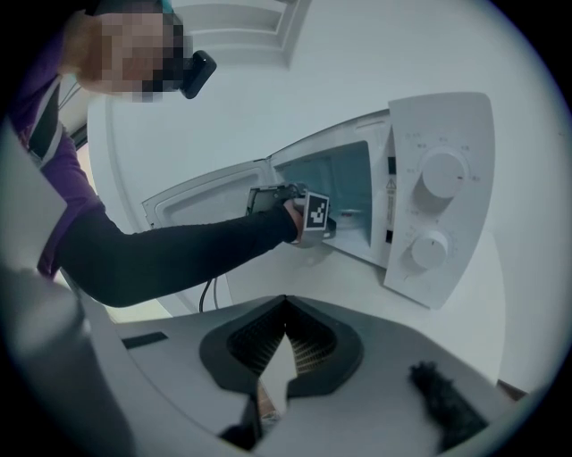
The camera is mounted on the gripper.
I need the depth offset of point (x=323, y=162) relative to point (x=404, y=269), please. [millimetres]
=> approximately 333 millimeters
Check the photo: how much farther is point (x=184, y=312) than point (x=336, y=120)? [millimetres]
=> approximately 133 millimeters
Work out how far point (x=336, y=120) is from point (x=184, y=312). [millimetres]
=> approximately 1125 millimeters
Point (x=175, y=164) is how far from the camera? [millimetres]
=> approximately 420 millimeters
